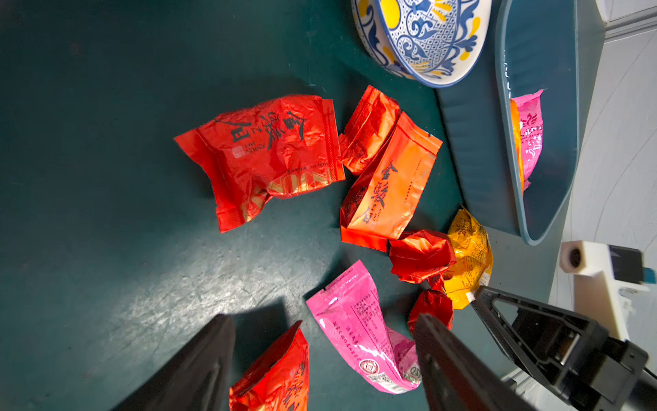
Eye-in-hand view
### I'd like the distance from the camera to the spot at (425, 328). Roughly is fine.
86 millimetres

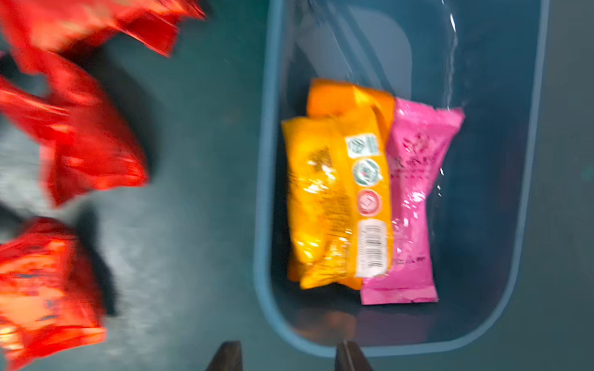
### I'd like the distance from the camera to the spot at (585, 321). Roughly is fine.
330 millimetres

